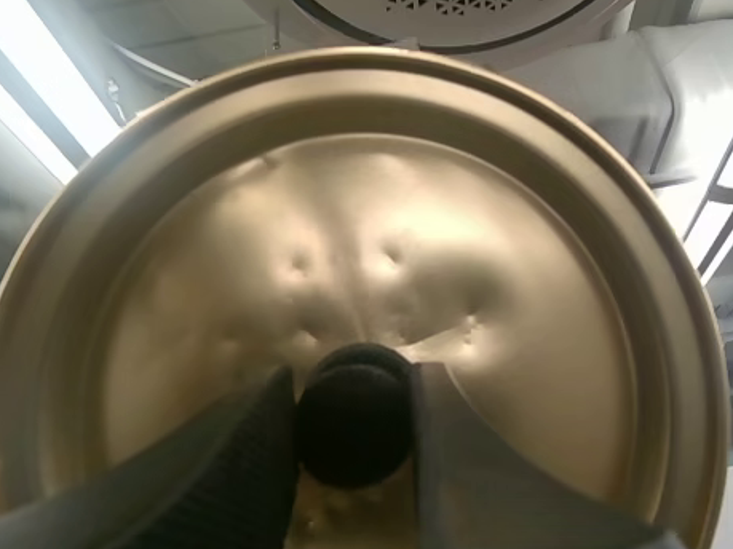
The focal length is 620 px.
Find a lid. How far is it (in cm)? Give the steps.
Location: (309, 205)
Opposite edges: (11, 272), (710, 313)
Size in pixels = √((710 - 11)² + (313 - 272)²) = 700 px
Physical size ≈ 15.9 cm
Depth = focal length × physical size / size in pixels = 620 × 15.9 / 700 = 14.1 cm
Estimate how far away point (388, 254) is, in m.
0.149
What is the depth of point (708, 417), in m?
0.141
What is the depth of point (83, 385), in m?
0.144
